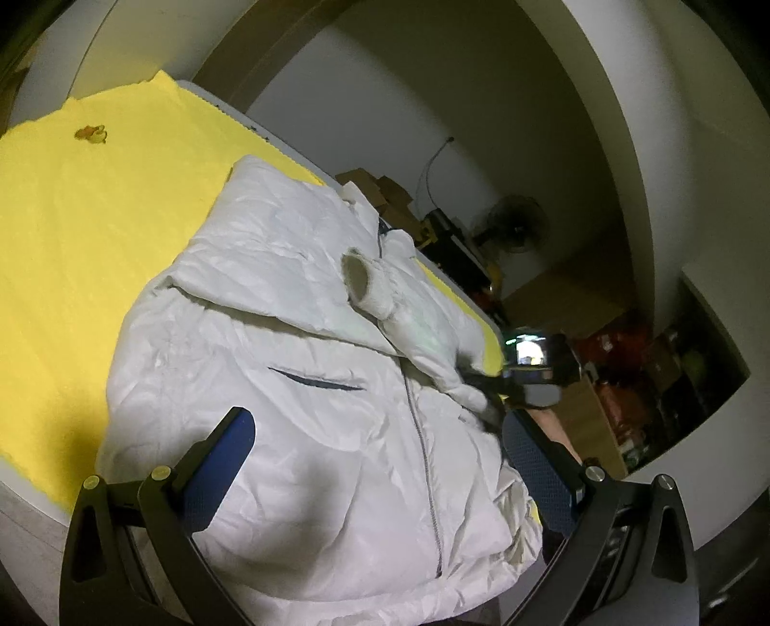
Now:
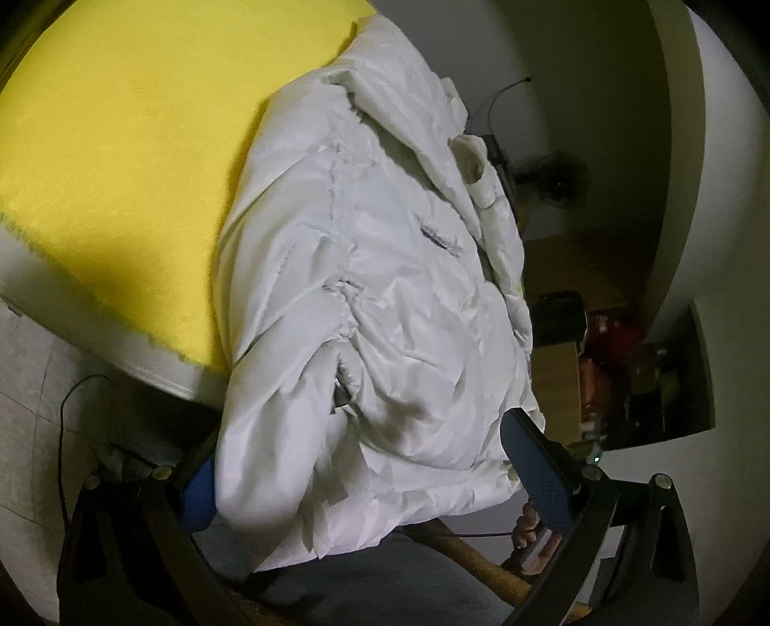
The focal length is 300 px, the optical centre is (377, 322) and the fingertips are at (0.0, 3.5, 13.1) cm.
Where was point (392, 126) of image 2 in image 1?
[229, 303]
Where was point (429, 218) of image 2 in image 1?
[312, 366]
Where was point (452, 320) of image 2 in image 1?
[338, 466]
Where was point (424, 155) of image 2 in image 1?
[273, 315]
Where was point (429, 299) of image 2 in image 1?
[290, 463]
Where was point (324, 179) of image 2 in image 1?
[151, 397]
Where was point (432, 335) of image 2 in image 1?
[289, 495]
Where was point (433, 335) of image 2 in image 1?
[291, 494]
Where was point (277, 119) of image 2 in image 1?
[117, 352]
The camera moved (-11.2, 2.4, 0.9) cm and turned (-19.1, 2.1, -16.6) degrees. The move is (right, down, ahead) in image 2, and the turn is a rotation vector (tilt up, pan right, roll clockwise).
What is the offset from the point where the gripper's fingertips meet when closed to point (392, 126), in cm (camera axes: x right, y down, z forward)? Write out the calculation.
Same point in image 1: (229, 303)
Lens distortion: too large to triangulate
Depth by eye: about 17.6 cm
Right of the camera: about 1.0 cm
Down from the camera: about -13.7 cm
Offset = (right, down, depth) - fingertips = (1.0, -13.7, 17.6) - (0.0, 3.5, 13.1) = (1.0, -17.2, 4.5) cm
Is that point where the fingertips would close? no
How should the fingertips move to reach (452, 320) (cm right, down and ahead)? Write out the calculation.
Same point in image 1: (338, 466)
Lens distortion: small
With the camera's turn undone = (338, 466) rotated by (19.1, -2.1, 16.6) degrees = (308, 341)
Disparity in x = 308 - 452 = -144 px
Pixels from centre = 308 - 377 = -69 px
Depth = (focal length * move right - pixels from centre * move ahead) / disparity = (300 * (-11.2) - (-69) * 0.9) / (-144) = (-3360 - (-62.1)) / (-144) = -3297.9 / (-144) = 22.9 cm
Right of the camera = (x - centre x) * depth / focal length = (452 - 377) * 22.9 / 300 = 5.7 cm
Down from the camera = (y - centre y) * depth / focal length = (320 - 322) * 22.9 / 300 = -0.2 cm
Offset = (right, down, depth) - fingertips = (5.7, -0.2, 22.9) - (0.0, 3.5, 13.1) = (5.7, -3.7, 9.8) cm
Is that point where the fingertips would close? no
